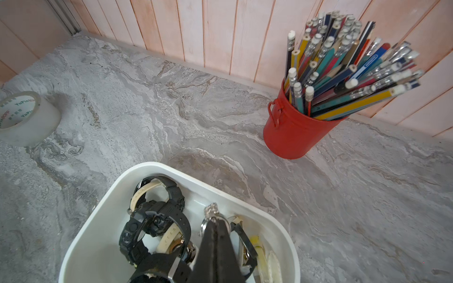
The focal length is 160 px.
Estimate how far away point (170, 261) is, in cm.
16.4
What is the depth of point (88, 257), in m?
0.19
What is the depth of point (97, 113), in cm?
36.2
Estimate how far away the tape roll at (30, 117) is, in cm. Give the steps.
True size: about 10.5 cm
Opposite edges: (30, 91), (30, 145)
Apparent size = 145 - 91 = 54 px
Distance = focal length * true size / apparent size = 160 * 10.5 / 54 = 31.1 cm
